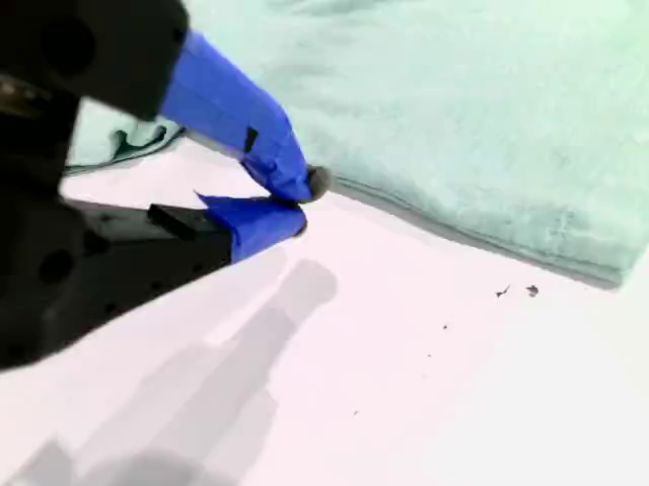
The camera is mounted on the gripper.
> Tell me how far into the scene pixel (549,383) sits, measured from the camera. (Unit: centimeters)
roughly 11.4 cm
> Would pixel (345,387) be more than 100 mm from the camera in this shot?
yes
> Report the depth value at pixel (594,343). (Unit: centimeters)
roughly 11.7 cm
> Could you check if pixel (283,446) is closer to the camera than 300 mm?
yes
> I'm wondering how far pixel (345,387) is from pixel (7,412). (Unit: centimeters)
roughly 13.3 cm
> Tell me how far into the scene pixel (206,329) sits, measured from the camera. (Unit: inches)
roughly 6.5 in
